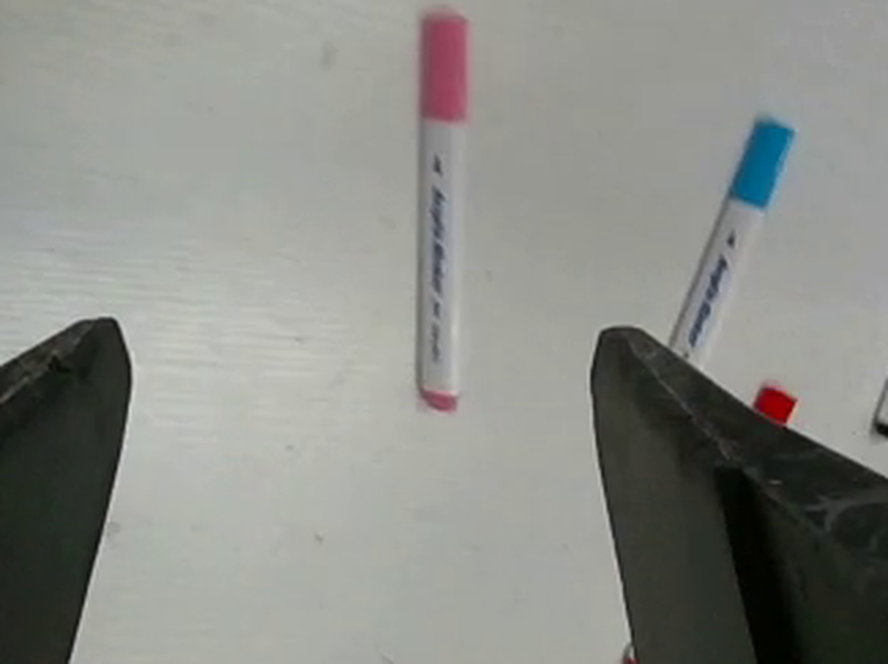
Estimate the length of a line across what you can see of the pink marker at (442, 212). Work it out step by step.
Real size ≈ 12.5 cm
Endpoints: (441, 408), (445, 12)
Size in pixels = √((445 − 441)² + (408 − 12)²) = 396 px
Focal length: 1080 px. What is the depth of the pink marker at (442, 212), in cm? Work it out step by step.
Distance = focal length × real size ÷ size in pixels = 1080 × 12.5 ÷ 396 = 34.1 cm
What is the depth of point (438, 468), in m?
0.354
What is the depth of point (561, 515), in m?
0.379
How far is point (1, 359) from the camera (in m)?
0.288
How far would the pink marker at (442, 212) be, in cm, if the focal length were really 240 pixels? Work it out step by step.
Distance = focal length × real size ÷ size in pixels = 240 × 12.5 ÷ 396 = 7.6 cm
